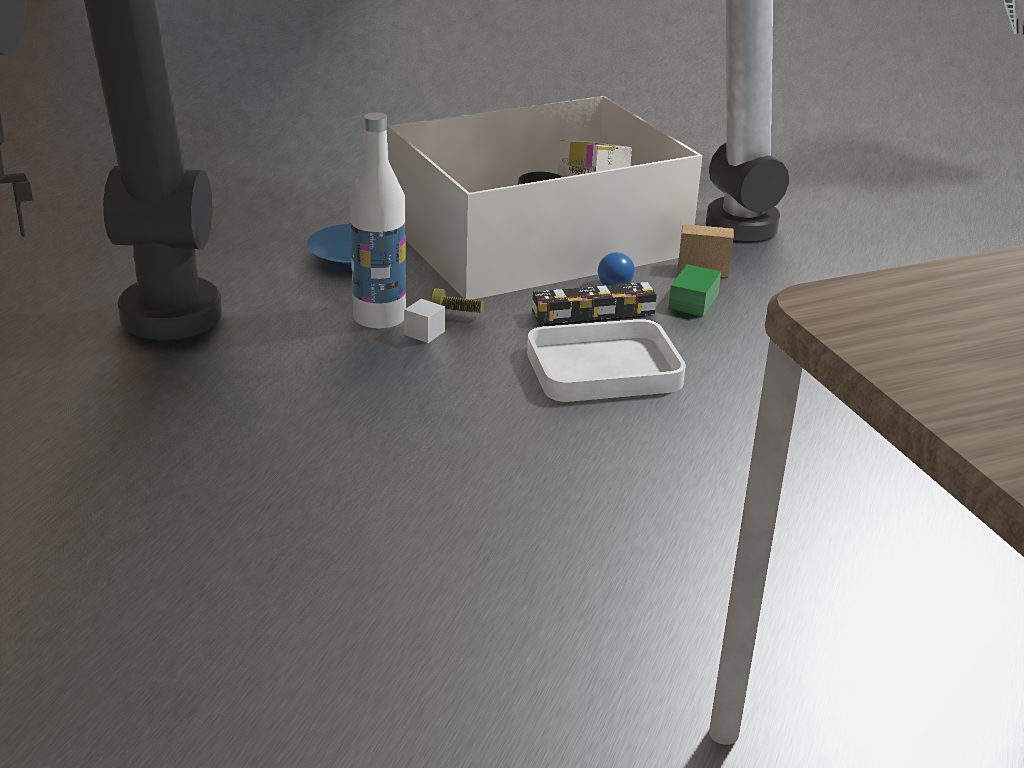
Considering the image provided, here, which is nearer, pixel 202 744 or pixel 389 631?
pixel 202 744

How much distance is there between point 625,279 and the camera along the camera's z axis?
1967 millimetres

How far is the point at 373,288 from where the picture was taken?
6.020 feet

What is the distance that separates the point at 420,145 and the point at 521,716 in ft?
3.761

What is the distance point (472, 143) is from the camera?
7.117 feet

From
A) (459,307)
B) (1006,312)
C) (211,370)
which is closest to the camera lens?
(1006,312)

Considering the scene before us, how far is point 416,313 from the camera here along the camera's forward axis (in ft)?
5.980

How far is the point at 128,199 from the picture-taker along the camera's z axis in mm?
1734

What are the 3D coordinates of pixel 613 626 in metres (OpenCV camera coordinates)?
(0.104, 0.249, 1.344)

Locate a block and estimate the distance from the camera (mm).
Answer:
(694,290), 1916 mm

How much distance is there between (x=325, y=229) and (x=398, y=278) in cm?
31.6

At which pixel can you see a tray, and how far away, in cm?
(605,360), 180.5 cm

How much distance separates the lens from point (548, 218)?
1.946 m

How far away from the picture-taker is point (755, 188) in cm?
211.5

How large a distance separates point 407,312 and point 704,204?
700mm

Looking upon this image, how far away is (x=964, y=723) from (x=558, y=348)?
2.570 feet

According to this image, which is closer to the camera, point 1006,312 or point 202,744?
point 1006,312

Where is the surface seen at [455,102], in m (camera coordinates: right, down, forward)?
(-0.116, -0.580, 2.701)

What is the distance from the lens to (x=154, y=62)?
1615mm
